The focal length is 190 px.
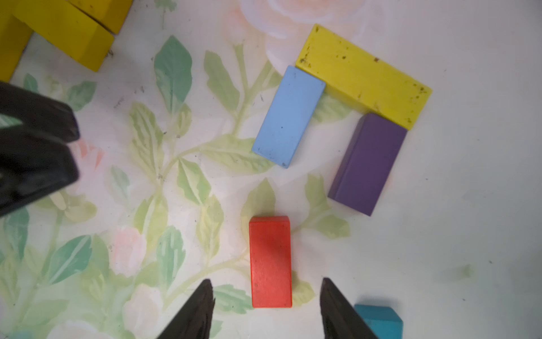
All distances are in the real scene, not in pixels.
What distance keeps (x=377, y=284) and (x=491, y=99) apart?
0.492ft

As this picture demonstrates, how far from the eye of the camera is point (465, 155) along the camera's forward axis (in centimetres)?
13.9

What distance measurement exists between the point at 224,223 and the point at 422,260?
155mm

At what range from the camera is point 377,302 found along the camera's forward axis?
148 millimetres

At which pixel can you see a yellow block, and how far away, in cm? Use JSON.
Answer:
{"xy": [363, 76], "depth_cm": 12.6}

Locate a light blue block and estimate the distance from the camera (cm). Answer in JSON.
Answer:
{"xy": [288, 116], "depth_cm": 13.0}

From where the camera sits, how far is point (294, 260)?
0.150 meters

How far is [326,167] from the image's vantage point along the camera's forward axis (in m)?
0.144

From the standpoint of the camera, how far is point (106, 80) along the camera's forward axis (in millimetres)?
148

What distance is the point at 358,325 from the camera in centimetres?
6.5

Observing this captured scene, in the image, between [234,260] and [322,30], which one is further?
[234,260]

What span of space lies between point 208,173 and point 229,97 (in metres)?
0.056

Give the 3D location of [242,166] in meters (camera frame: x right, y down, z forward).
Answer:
(-0.018, -0.007, 0.147)

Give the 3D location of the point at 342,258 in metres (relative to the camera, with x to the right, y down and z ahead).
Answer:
(0.060, 0.060, 0.148)

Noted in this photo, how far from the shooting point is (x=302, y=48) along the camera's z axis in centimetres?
12.7

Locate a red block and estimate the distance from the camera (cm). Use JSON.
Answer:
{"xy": [271, 261], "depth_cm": 13.3}

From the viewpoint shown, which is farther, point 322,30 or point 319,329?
point 319,329

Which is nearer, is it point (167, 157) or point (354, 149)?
point (354, 149)

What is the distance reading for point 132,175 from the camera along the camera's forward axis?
151 mm

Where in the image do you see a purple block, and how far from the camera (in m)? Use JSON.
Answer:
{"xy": [368, 165], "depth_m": 0.129}

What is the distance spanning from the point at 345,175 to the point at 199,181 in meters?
0.109
